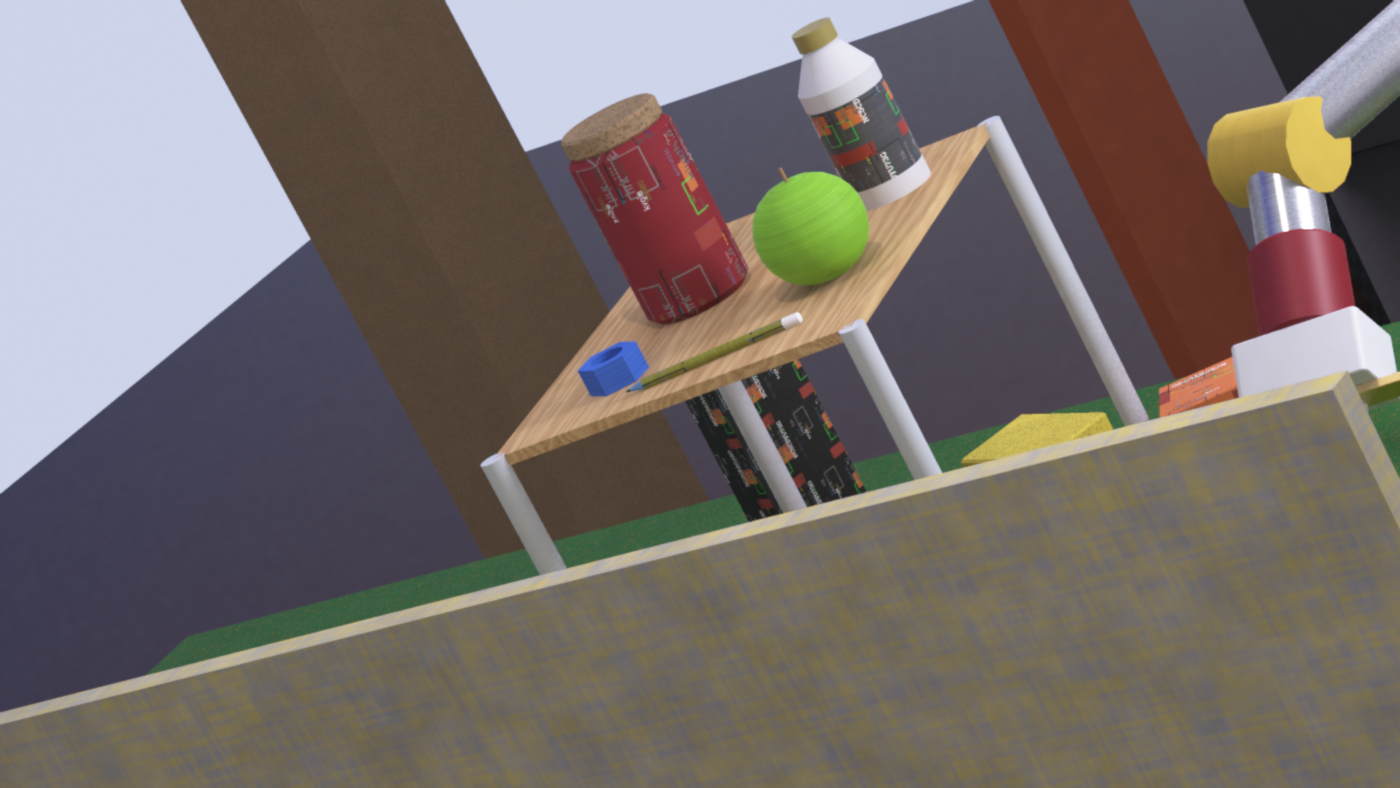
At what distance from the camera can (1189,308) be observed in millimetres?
5128

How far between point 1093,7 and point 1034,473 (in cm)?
294.4

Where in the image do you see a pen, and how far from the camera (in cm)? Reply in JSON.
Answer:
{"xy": [717, 352], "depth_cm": 286.9}

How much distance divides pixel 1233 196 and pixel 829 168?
4.822 meters

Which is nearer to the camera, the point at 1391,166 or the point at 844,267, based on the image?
the point at 844,267

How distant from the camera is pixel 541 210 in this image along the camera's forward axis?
559.1cm

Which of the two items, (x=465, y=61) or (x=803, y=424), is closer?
(x=803, y=424)

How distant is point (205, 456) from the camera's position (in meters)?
7.874

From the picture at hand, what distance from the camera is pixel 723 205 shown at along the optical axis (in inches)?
304.15

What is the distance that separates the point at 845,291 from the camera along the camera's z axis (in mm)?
2874

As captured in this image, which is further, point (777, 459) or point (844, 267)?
point (777, 459)

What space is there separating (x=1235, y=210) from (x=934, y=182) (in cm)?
324.2

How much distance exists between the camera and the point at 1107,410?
3.411 m

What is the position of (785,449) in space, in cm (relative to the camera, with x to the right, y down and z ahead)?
(6.6, 4.3, 336.6)

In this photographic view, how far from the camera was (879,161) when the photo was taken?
118.91 inches

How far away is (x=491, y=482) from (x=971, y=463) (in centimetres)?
54.3

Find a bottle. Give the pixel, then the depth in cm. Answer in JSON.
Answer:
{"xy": [856, 117], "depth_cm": 301.1}

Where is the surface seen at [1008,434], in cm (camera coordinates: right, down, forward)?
(23.8, 3.1, 334.3)

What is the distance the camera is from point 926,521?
7.455ft
